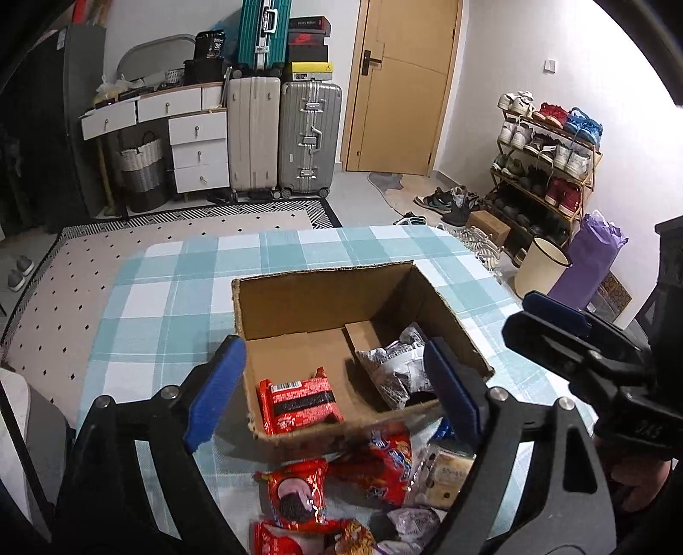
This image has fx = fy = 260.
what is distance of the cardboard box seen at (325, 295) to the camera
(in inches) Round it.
14 inches
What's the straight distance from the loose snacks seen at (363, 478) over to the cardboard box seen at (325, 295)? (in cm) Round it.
24 centimeters
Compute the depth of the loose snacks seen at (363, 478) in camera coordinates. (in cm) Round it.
20 centimeters
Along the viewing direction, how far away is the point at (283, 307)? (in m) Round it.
0.35 meters
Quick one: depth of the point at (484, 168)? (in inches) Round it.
97 inches
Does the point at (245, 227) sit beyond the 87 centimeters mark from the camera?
yes
